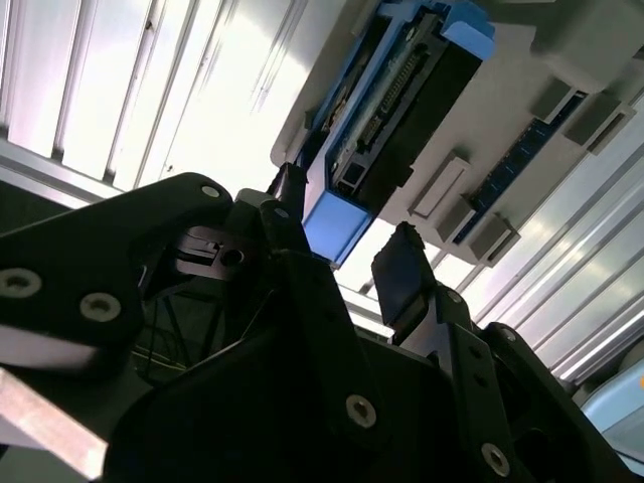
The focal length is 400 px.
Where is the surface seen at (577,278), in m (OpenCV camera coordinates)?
(0.242, 0.036, 0.372)

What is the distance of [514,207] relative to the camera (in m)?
0.33

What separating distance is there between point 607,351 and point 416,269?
416 millimetres

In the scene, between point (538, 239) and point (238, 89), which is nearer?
point (238, 89)

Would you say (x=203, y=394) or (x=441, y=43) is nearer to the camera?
(x=203, y=394)

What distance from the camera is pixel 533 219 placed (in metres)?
0.34

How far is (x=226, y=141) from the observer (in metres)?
0.30

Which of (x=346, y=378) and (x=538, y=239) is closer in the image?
(x=346, y=378)

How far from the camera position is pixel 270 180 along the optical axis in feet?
1.05

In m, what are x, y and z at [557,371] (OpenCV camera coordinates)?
(0.263, 0.146, 0.438)

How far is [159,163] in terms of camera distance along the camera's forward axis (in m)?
0.31

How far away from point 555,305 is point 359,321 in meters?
0.19

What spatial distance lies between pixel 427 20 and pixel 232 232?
9.5 centimetres

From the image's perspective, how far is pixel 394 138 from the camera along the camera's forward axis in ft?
0.47

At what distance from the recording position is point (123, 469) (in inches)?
1.98

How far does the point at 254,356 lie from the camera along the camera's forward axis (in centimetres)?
7.4

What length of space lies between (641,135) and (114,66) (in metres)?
0.39

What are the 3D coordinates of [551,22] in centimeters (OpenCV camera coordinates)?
(8.3, -7.8, 14.2)

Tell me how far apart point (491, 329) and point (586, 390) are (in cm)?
40.8

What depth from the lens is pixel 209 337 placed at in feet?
4.46

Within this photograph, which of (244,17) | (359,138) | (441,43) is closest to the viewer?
(441,43)

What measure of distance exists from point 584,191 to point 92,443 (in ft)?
1.23

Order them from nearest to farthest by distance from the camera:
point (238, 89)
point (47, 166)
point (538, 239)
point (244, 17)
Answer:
1. point (244, 17)
2. point (238, 89)
3. point (47, 166)
4. point (538, 239)
